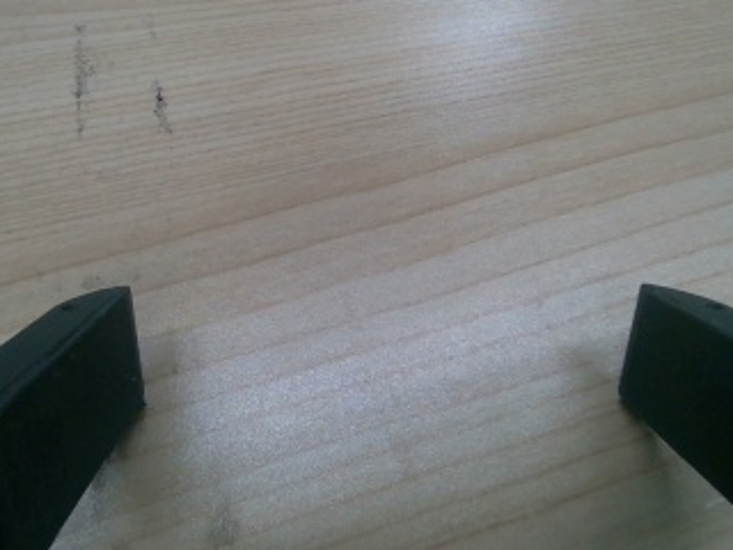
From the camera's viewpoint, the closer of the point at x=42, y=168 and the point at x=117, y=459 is the point at x=117, y=459.
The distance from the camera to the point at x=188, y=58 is 5.3 in.
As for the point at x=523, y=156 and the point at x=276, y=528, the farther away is the point at x=523, y=156.
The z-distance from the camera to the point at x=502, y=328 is 4.3 in.
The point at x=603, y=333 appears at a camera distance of 4.3 in.
